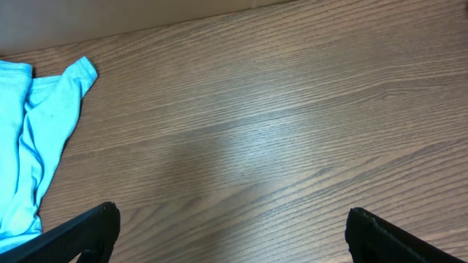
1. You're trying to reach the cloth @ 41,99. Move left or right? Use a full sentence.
To reach the cloth @ 41,99, the hand has to go left.
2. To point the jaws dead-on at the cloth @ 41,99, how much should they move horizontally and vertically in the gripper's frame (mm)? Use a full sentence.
It's 273 mm to the left and 32 mm down in the gripper's frame.
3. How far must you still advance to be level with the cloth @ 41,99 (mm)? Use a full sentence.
Projected onto the approach axis, the distance from the fingertips to the cloth @ 41,99 comes to 246 mm.
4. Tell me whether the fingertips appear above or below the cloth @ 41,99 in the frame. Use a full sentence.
The fingertips appear below the cloth @ 41,99 in the frame.
